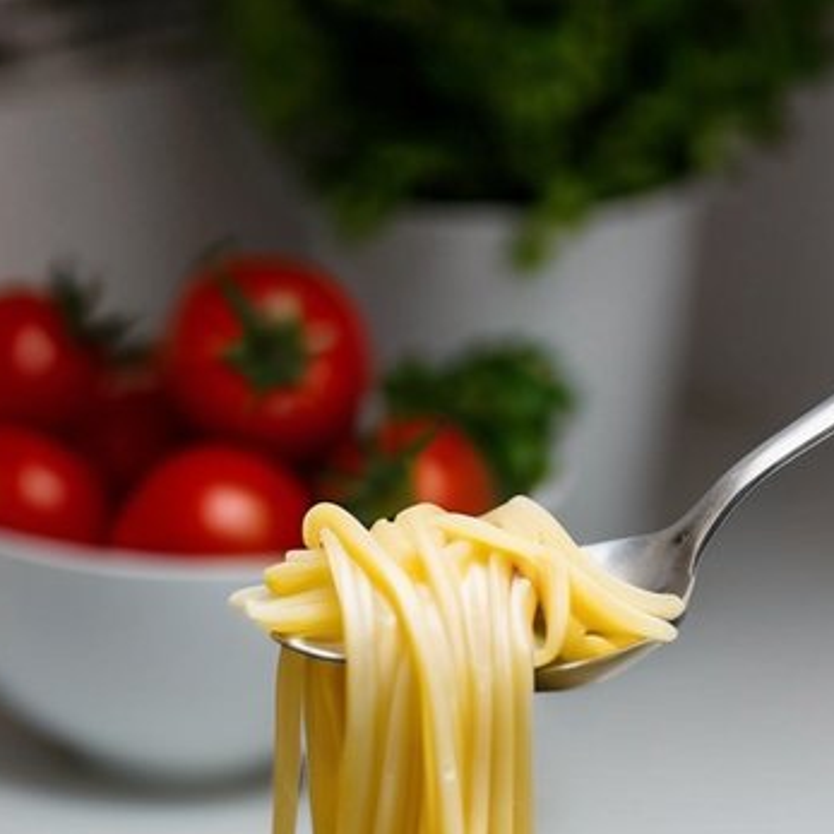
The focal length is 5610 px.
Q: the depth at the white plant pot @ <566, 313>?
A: From where the picture was taken, the white plant pot @ <566, 313> is about 1.47 m away.
